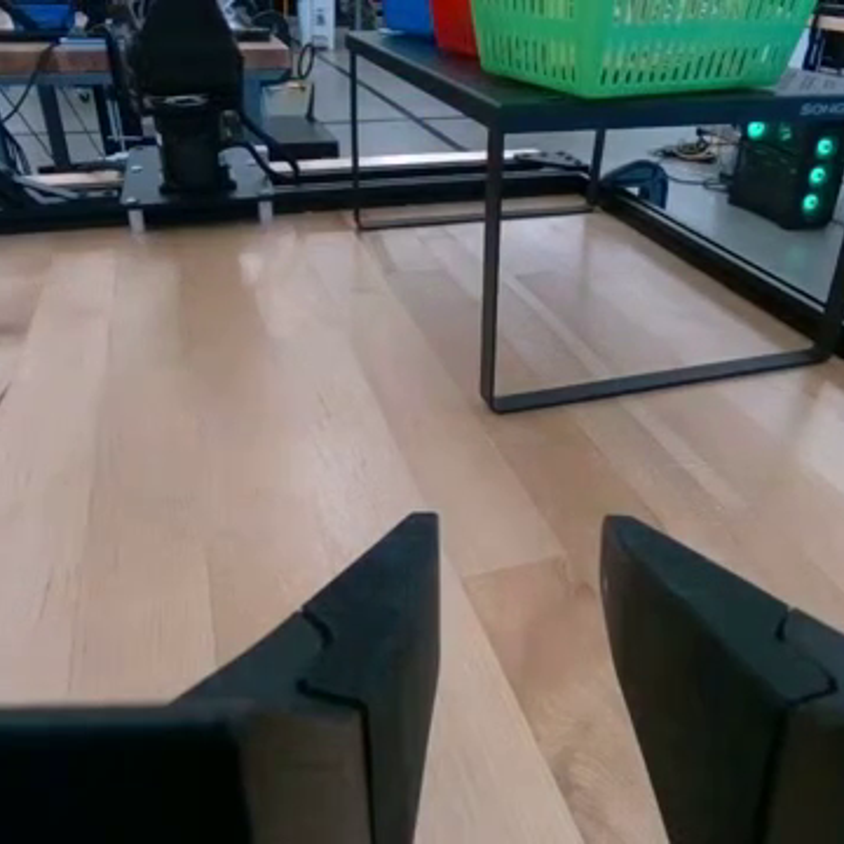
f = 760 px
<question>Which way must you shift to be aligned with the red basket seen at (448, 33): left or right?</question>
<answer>left</answer>
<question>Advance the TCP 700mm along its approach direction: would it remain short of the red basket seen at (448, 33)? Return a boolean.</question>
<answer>false</answer>
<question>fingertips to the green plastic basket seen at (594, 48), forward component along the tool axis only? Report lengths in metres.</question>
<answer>0.261m</answer>
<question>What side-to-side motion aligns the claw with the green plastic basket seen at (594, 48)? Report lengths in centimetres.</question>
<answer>right by 4.6cm</answer>
